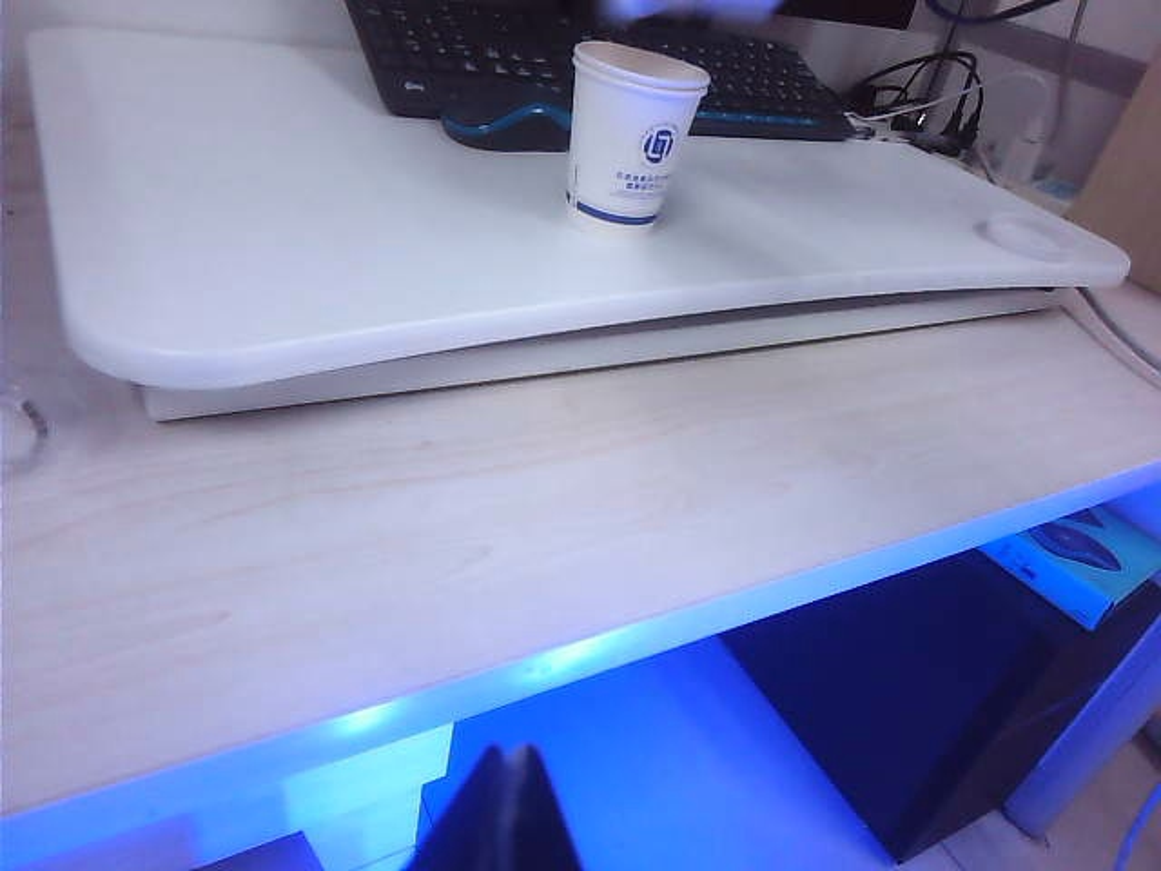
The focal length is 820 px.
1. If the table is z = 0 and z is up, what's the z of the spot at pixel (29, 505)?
approximately 0.000 metres
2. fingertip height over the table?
approximately 0.154 metres
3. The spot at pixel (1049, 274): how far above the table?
approximately 0.053 metres
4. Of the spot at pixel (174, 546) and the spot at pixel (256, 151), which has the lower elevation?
the spot at pixel (174, 546)
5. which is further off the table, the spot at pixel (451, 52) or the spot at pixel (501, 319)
the spot at pixel (451, 52)
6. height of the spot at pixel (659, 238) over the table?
approximately 0.061 metres
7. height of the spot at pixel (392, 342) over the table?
approximately 0.052 metres
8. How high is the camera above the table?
approximately 0.240 metres
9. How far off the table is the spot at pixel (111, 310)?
approximately 0.061 metres
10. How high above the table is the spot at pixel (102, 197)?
approximately 0.062 metres
